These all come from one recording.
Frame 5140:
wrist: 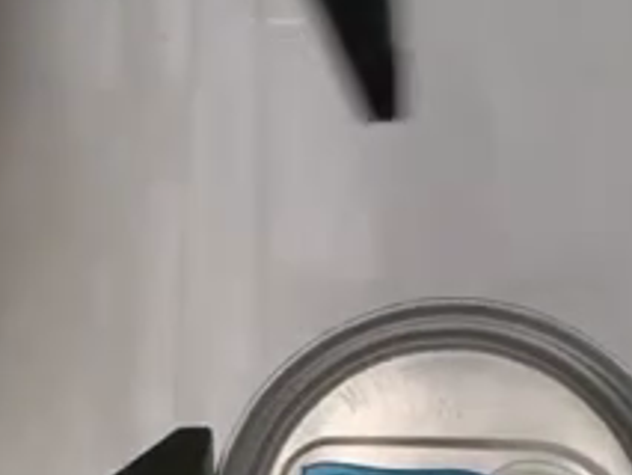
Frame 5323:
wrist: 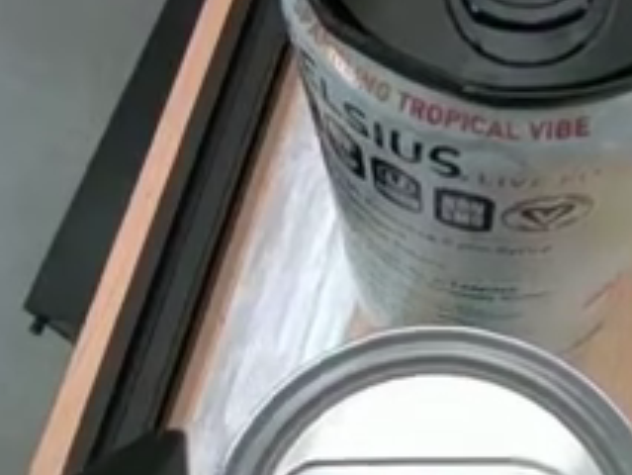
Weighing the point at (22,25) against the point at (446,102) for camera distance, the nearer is the point at (446,102).
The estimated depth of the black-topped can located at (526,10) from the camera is 10 cm.
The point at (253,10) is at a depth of 32 cm.
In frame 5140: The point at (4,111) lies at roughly 29 cm from the camera.
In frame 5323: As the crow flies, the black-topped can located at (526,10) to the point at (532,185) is 2 cm.
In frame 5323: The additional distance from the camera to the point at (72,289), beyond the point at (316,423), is 53 cm.
